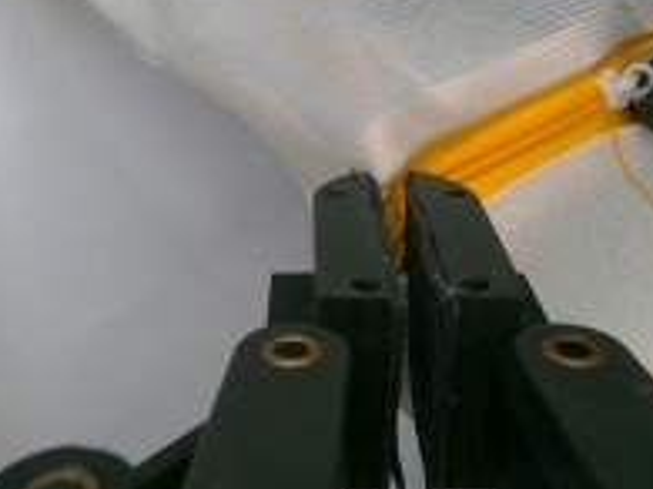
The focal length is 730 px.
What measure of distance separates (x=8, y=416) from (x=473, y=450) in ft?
0.374

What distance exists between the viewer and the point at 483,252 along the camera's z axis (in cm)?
8.5

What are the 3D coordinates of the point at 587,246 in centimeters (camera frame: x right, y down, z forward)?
(4.3, 0.0, 12.1)

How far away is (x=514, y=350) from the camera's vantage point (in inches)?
2.84

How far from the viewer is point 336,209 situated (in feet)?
0.311

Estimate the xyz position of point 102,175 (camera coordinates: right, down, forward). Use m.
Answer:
(-0.061, -0.019, 0.197)

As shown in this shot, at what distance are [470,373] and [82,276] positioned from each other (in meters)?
0.124

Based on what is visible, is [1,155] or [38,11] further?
[38,11]

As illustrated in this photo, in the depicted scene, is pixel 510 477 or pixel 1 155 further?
pixel 1 155

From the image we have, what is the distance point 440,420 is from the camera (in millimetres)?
81

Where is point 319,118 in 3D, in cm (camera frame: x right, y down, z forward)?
(-0.1, -2.2, 12.7)

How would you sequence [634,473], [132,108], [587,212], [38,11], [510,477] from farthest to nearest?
[38,11], [132,108], [587,212], [510,477], [634,473]

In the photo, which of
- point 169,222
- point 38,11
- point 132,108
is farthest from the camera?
point 38,11

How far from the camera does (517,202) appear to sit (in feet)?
0.391

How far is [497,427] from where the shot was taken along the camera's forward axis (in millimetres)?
78

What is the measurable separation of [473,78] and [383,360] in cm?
6.5

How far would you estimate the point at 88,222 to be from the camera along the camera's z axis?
0.616 feet

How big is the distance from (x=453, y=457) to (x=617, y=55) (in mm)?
98

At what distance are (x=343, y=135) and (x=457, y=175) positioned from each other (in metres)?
0.020

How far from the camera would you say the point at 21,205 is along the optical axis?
0.191 meters

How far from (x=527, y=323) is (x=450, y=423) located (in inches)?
0.54

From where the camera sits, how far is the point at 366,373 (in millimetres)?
80
